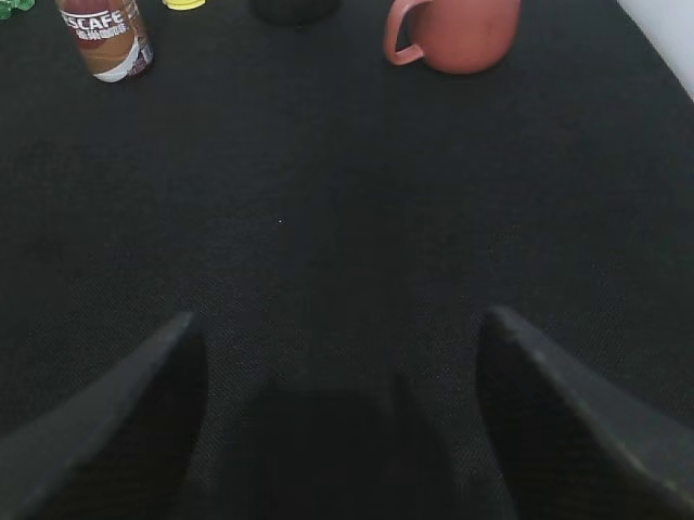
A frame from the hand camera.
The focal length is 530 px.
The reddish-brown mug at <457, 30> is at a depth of 14.9 in.
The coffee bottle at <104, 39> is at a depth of 15.3 in.
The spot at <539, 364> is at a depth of 3.6 in.
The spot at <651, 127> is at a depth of 14.0 in.
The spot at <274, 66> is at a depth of 16.5 in.
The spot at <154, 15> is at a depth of 18.5 in.
